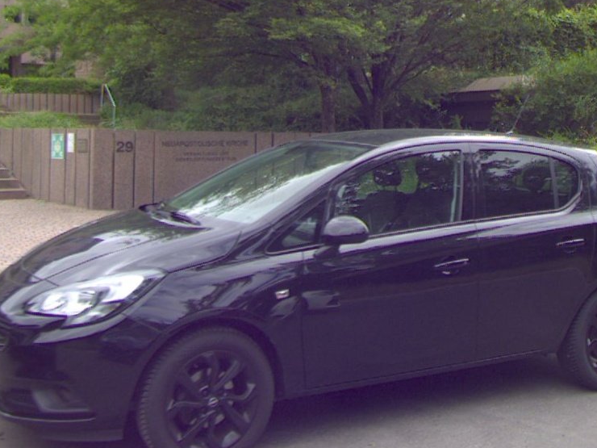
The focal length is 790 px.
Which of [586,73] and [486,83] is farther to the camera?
[486,83]

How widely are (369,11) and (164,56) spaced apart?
418 centimetres

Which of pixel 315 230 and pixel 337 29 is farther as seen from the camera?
pixel 337 29

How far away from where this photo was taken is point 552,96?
61.4 ft

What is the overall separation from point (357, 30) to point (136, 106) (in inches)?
484

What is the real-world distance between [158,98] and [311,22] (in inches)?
557

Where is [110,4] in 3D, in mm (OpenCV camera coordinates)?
(-3116, -3497, 13075)

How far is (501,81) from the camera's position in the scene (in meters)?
21.6

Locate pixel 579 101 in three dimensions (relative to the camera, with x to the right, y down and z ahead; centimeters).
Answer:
(639, -265, 1749)

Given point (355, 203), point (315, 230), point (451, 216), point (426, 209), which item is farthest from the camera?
point (355, 203)

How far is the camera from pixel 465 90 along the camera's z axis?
23.2 m

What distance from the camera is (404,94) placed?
79.1 feet

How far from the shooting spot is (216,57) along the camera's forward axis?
14800mm

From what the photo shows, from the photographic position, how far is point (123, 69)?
25639 mm

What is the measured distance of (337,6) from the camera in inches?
501

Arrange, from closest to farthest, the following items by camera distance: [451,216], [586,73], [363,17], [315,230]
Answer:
[315,230] → [451,216] → [363,17] → [586,73]

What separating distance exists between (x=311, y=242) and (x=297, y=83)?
24.2 metres

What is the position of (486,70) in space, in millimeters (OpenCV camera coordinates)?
(5672, -4414, 23197)

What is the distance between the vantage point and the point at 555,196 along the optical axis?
464cm

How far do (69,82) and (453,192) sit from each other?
30.4m

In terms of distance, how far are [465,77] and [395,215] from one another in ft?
64.8

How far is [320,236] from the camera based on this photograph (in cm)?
375

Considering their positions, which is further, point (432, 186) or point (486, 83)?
point (486, 83)
